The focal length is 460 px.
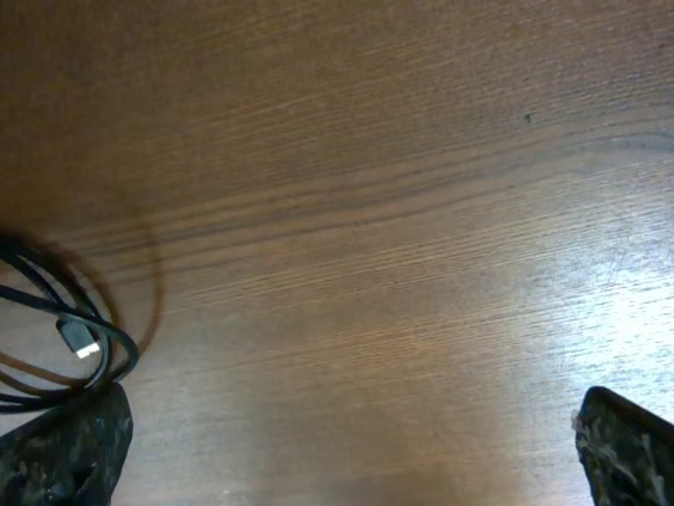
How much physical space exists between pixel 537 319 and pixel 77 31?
28.1 centimetres

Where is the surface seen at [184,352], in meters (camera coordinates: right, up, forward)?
(-0.095, -0.062, 0.288)

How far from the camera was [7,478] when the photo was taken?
0.065 m

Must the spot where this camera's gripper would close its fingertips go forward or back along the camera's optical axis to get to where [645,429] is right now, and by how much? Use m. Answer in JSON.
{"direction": "back", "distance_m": 0.022}

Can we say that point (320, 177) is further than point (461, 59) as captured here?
Yes

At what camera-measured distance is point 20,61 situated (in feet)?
0.748

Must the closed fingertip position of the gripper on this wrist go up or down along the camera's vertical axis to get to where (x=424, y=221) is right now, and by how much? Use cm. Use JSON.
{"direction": "up", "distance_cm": 5.1}

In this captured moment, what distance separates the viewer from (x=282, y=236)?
251 mm

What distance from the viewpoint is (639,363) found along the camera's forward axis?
0.859 feet

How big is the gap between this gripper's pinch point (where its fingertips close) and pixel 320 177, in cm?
16.0

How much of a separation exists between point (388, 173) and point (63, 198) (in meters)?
0.179

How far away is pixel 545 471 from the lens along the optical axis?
0.988ft

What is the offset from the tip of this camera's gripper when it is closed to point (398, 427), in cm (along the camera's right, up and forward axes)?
(3.7, -8.0, 20.2)

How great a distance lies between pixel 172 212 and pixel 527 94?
0.192 m

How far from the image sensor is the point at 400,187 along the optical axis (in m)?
0.234

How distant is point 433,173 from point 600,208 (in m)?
0.088

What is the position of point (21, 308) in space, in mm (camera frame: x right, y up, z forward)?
(-195, -34, 287)

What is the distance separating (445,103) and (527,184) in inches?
2.32

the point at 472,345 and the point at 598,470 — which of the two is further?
the point at 472,345

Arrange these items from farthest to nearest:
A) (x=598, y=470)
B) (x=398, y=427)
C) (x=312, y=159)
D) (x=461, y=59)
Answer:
(x=398, y=427) > (x=312, y=159) > (x=461, y=59) > (x=598, y=470)

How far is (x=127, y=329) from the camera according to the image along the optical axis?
0.286 meters

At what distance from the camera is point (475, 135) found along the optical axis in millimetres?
221

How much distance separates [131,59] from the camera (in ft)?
0.729

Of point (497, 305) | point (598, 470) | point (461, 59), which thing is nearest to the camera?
point (598, 470)

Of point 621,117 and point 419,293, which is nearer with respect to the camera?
point 621,117

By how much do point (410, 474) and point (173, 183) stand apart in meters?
0.244

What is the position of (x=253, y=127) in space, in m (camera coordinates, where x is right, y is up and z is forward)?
(-0.042, 0.063, 0.229)
